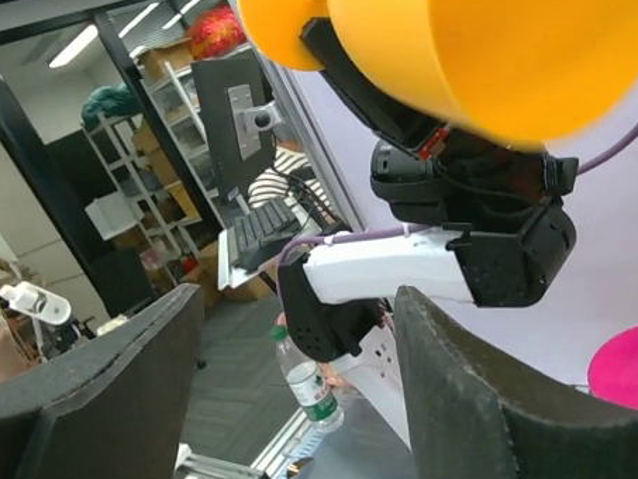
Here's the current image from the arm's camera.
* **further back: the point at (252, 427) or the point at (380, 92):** the point at (252, 427)
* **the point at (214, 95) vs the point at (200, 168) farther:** the point at (200, 168)
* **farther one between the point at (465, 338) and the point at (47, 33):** the point at (47, 33)
